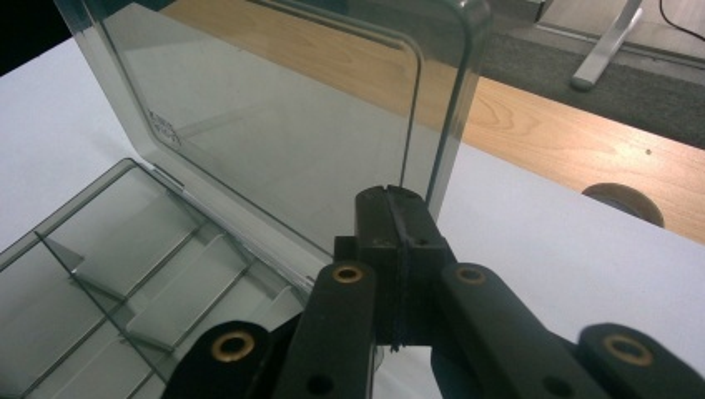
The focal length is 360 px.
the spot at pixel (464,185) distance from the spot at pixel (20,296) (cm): 28
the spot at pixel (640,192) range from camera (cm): 25
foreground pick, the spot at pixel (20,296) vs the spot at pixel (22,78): spot at pixel (20,296)
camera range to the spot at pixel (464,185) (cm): 24
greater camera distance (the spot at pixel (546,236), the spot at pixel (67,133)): spot at pixel (67,133)
